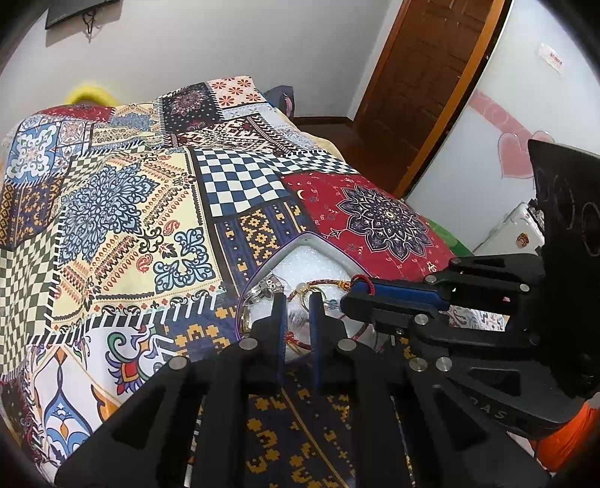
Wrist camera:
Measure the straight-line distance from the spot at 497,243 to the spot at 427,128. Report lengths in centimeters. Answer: They're about 107.2 cm apart.
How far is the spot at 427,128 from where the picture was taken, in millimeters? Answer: The depth is 1341 mm.
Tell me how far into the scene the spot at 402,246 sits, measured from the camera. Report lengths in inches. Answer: About 8.7 in.
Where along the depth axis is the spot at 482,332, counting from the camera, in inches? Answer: The depth is 2.7 in.
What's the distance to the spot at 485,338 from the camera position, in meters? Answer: Approximately 0.065 m.
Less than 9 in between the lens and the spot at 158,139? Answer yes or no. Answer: no
